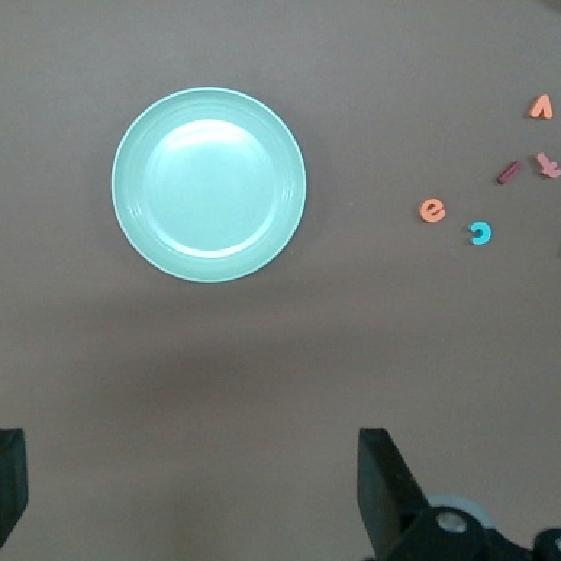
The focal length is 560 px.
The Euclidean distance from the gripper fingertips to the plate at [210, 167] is 17.4 in.
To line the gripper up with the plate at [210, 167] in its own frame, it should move 0.4 in left and 3.5 in up.
